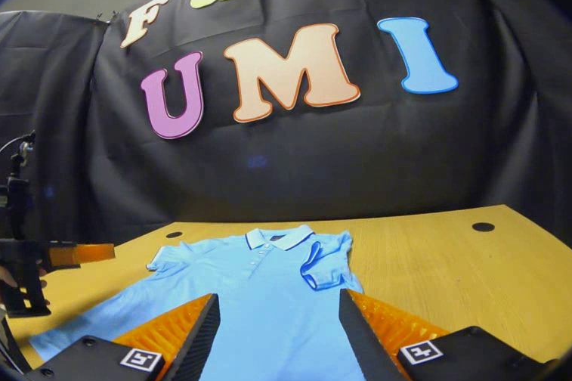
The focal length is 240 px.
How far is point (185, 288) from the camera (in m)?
0.368
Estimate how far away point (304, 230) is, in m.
0.557
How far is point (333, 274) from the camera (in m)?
0.342
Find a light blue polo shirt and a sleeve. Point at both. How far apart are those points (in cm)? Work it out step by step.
Light blue polo shirt: at (275, 350), depth ≈ 21.8 cm
Sleeve: at (326, 273), depth ≈ 35.1 cm
Difference across the image ≈ 9.7 cm
Depth difference = 35.1 − 21.8 = 13.3 cm
Distance = √(difference across the image² + depth difference²) = √(9.7² + 13.3²) = 16.5 cm
